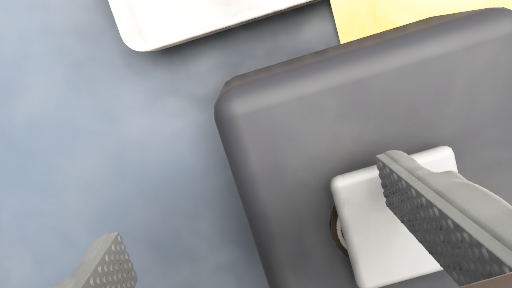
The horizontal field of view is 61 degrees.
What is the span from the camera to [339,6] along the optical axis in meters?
1.126

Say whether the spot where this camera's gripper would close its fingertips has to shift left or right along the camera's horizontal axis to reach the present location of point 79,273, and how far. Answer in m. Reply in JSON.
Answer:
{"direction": "left", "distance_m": 0.060}

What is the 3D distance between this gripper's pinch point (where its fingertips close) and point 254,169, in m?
0.035

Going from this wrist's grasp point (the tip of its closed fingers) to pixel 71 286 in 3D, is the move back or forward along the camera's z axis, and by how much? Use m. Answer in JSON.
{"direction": "back", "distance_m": 0.043}

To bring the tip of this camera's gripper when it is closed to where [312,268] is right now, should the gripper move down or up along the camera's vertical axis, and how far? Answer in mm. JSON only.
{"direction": "down", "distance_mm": 33}

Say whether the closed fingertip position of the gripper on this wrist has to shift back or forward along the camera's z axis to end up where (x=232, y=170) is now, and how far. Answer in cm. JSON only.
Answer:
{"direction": "forward", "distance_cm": 3.8}

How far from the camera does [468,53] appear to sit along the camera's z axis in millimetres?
203

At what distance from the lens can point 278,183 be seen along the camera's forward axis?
21.4cm

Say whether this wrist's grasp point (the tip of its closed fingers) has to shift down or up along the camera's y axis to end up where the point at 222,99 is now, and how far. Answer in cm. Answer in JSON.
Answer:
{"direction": "up", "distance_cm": 5.3}

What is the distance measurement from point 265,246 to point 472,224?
0.430 ft

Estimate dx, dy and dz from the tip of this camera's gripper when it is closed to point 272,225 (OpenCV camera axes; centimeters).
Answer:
(0.9, 1.0, 3.6)

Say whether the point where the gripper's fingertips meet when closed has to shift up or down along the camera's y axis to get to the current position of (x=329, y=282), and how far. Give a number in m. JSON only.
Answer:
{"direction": "down", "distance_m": 0.041}

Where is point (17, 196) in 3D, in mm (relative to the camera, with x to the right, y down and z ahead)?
(-171, 38, 310)

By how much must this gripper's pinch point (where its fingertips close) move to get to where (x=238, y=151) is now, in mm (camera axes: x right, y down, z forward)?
(-8, -28, 29)

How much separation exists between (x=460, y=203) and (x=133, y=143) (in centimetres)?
23.5

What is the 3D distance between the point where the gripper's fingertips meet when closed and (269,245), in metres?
0.046

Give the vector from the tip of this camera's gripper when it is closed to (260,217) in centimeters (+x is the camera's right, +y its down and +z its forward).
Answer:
(0.3, 0.6, 3.7)

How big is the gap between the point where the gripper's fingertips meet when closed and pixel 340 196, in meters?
0.046

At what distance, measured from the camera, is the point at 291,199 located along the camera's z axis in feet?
0.710

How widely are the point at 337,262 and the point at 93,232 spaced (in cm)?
18.7
